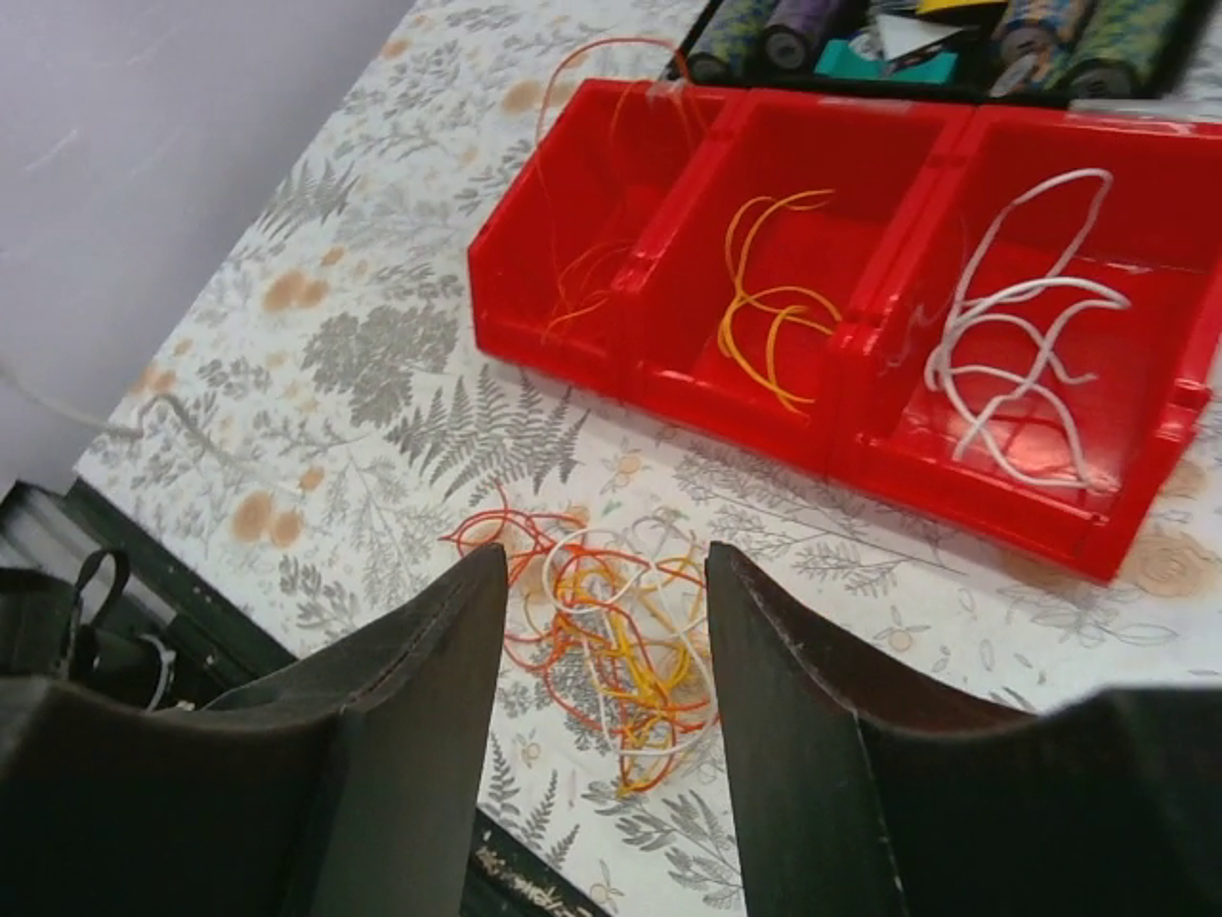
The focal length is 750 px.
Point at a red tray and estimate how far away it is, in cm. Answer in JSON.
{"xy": [638, 186], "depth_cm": 51.4}
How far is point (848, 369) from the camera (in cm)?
31.8
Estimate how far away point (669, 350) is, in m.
0.411
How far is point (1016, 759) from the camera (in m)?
0.041
